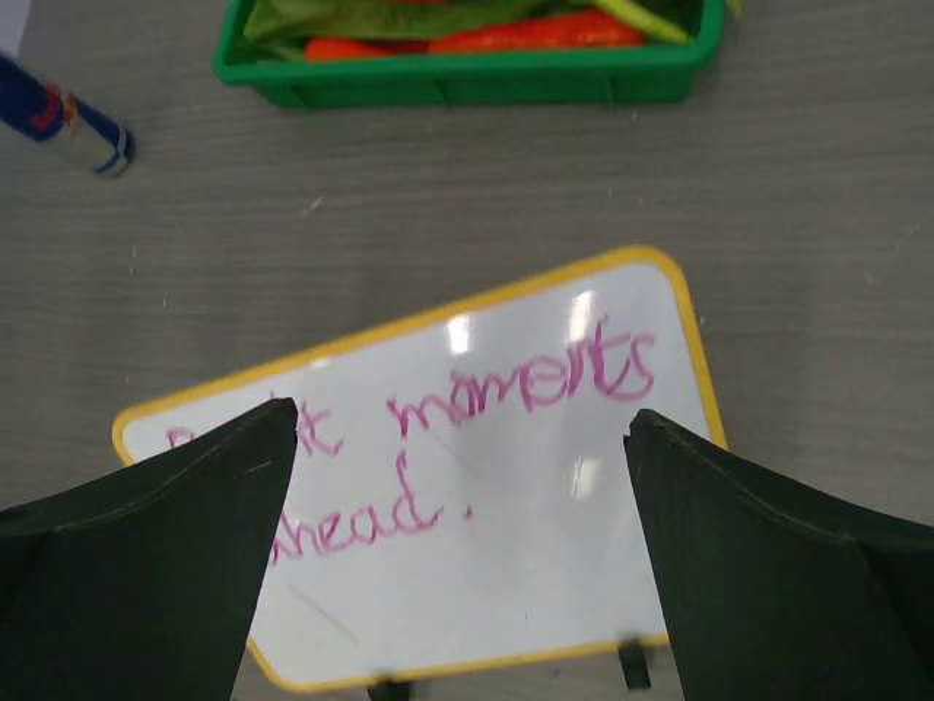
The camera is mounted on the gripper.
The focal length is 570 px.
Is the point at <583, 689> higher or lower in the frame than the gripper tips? lower
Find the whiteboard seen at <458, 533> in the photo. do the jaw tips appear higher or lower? higher
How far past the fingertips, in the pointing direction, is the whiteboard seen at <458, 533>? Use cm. 3.3
